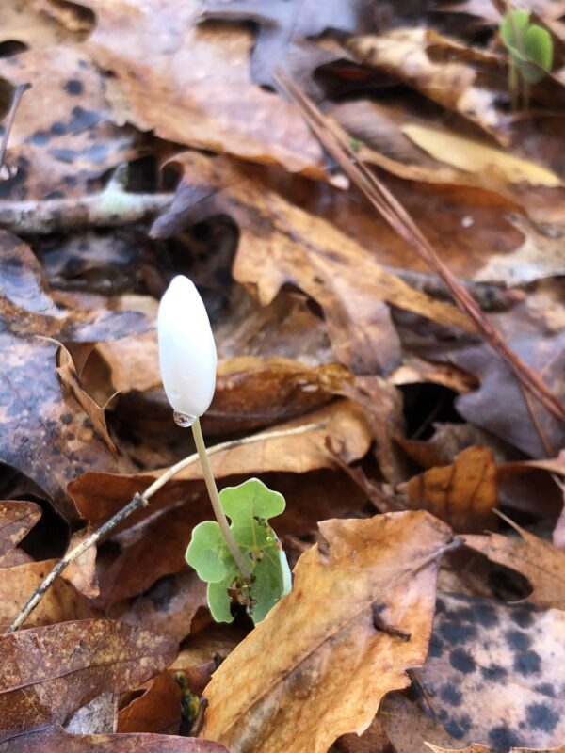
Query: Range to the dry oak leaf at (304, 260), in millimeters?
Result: Estimated at 366mm.
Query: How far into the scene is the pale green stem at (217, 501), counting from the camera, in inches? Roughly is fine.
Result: Depth: 10in.
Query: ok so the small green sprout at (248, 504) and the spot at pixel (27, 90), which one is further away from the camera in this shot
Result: That would be the spot at pixel (27, 90).
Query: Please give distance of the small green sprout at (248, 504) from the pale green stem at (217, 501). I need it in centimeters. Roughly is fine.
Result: About 2cm.
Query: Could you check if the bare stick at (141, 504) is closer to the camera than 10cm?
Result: No.
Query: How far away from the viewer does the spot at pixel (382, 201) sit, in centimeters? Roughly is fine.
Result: About 38cm.
